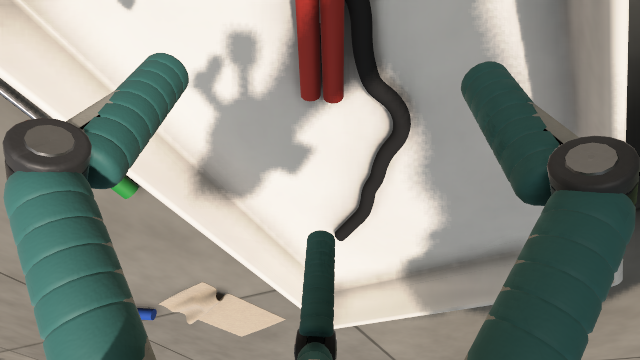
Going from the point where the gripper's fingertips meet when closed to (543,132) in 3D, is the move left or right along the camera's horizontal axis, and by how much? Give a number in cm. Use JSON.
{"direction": "right", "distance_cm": 4.9}

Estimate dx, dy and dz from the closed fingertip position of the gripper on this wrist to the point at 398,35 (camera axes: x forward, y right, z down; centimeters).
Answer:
(13.6, 6.0, -10.0)

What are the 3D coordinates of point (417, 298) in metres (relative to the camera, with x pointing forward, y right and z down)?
(0.480, 0.138, 0.167)

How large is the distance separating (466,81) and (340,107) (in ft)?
0.713

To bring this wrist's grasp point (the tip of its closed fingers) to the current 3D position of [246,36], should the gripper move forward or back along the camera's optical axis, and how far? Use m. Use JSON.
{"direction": "forward", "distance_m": 0.146}

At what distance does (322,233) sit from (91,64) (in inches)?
11.02

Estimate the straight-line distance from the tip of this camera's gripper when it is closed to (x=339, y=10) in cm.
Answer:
14.1

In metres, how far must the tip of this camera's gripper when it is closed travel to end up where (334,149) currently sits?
0.223

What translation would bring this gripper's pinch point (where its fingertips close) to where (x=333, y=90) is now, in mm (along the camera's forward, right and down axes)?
(150, 10, -60)

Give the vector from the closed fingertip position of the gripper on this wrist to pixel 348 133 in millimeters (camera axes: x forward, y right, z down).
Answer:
(206, 27, -33)

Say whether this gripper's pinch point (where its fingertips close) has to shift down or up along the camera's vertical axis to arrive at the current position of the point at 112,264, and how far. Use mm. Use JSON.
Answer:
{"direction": "down", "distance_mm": 29}

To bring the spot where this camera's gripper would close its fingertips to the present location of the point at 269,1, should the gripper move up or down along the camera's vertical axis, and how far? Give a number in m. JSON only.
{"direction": "up", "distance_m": 0.121}

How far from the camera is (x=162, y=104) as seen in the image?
94 mm

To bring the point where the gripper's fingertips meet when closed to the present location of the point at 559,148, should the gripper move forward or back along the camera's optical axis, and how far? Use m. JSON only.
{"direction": "back", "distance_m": 0.060}

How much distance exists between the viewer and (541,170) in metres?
0.070

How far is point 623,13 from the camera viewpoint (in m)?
0.187

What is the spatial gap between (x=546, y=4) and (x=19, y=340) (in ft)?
4.337

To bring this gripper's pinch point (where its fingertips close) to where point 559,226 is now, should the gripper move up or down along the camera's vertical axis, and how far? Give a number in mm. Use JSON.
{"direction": "down", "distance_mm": 21}

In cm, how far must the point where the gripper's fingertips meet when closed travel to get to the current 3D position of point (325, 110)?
19.7

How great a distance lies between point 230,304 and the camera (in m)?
0.659
